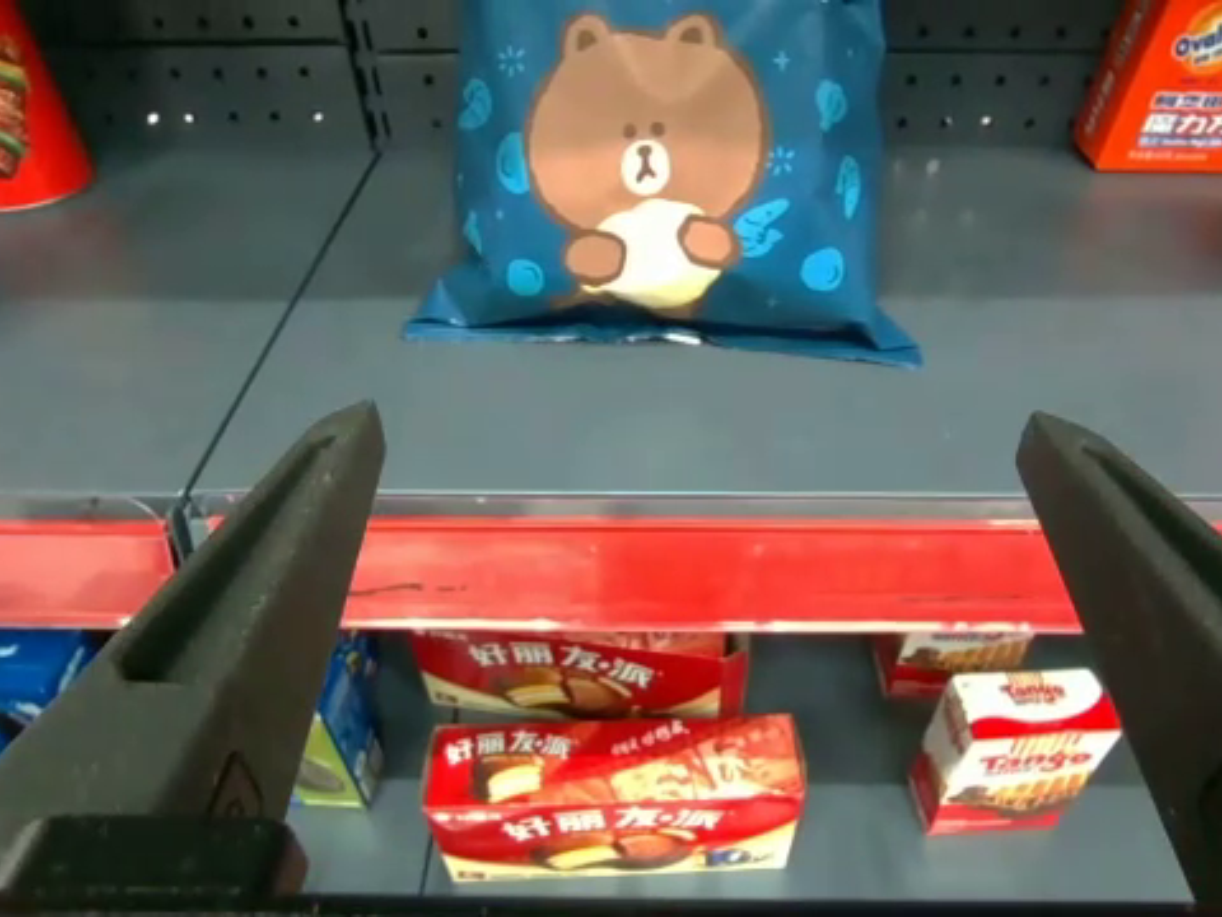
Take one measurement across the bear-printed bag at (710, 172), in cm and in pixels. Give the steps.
Actual size: about 14.4 cm
Opposite edges: (459, 158), (875, 182)
Size in the image = sqrt((875 - 459)^2 + (182 - 158)^2) = 417 px
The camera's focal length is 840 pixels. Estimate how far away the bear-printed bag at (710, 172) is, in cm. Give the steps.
Depth = focal length * actual size / size in the image = 840 * 14.4 / 417 = 29.0 cm
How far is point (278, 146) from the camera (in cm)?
46.6
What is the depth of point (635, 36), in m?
0.259
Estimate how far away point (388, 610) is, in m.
0.278
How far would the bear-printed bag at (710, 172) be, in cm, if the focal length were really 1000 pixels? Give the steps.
Depth = focal length * actual size / size in the image = 1000 * 14.4 / 417 = 34.5 cm
